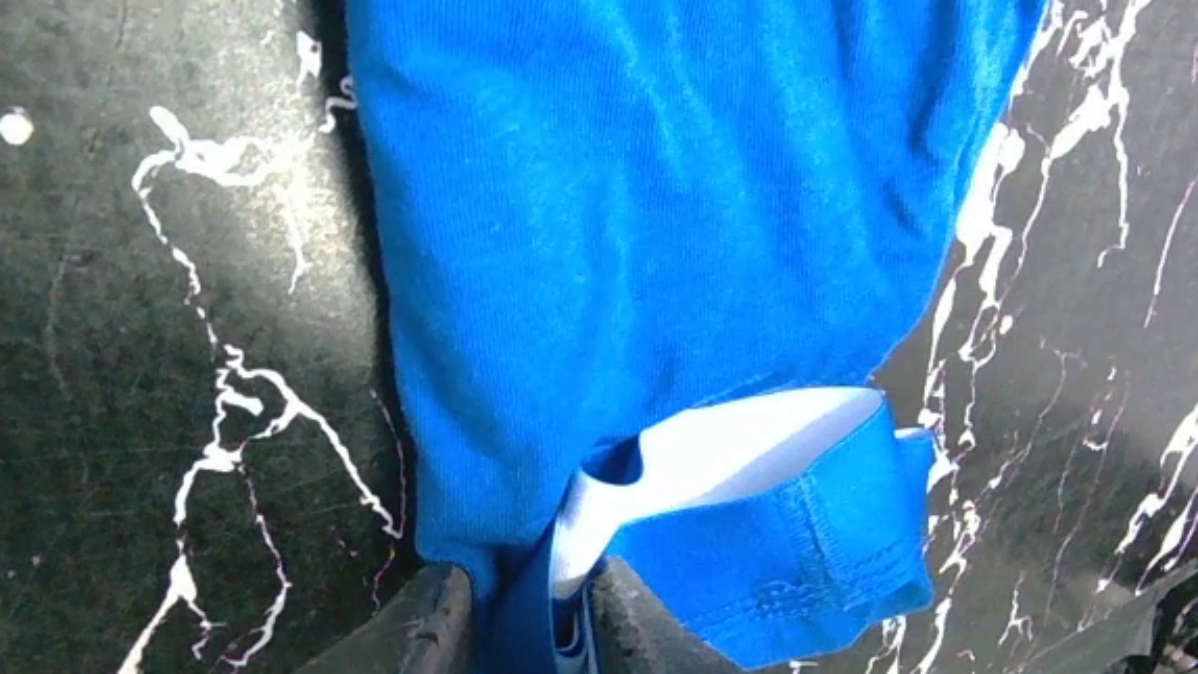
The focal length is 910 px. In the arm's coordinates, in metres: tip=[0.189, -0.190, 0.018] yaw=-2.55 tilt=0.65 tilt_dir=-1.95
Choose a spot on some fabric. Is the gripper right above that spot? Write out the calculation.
Fabric: at (677, 128)
Where the gripper would land: (526, 566)
Gap right in the picture ~ 0.021 m
Gap up in the picture ~ 0.068 m
Picture right, in the arm's axes = (cos(yaw), sin(yaw)) = (cos(-2.55), sin(-2.55)) = (-0.830, -0.558)
Picture up, in the arm's axes = (-sin(yaw), cos(yaw)) = (0.558, -0.830)
Move = gap right * picture right + gap up * picture up = 0.021 * (-0.830, -0.558) + 0.068 * (0.558, -0.830) = (0.021, -0.068) m
Target = tip + move = (0.189, -0.190) + (0.021, -0.068) = (0.210, -0.258) m
Length of the move = sqrt(0.021**2 + (-0.068)**2) = 0.071 m
Lined up (within 0.02 m)? 0.071 >= 0.02, so no
